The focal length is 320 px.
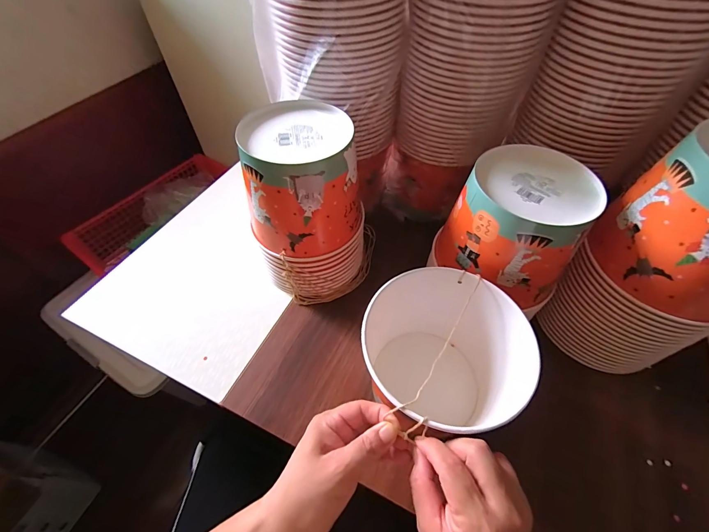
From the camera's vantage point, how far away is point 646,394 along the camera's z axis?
0.410m

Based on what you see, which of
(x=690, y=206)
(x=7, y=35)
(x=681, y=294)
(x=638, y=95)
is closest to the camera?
(x=690, y=206)

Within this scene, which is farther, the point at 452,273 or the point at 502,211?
the point at 452,273

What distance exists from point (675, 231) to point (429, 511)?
12.60 inches

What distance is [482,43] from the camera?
343 millimetres

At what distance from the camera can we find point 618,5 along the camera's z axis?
0.325m

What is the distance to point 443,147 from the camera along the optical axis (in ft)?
1.472

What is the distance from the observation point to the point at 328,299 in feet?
1.621

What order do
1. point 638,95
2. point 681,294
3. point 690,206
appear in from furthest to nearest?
point 638,95 → point 681,294 → point 690,206

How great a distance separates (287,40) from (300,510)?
0.480m

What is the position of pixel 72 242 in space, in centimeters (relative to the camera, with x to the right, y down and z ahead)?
(-79.0, -6.5, 90.9)

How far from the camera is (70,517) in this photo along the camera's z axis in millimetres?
845

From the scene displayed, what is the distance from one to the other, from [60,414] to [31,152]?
0.781 m

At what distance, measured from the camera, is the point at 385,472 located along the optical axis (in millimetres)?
357

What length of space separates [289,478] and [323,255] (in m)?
0.253

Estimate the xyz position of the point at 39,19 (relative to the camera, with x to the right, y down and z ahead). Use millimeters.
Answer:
(-806, -630, 830)

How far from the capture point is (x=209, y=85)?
1096 mm

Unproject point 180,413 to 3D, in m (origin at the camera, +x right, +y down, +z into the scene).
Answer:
(-0.573, 0.488, 1.072)

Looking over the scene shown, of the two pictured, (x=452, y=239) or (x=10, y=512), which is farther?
(x=10, y=512)

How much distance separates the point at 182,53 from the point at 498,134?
99.9cm

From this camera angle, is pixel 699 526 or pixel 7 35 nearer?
pixel 699 526

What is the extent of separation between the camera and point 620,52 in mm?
337

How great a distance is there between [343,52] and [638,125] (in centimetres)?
34.4
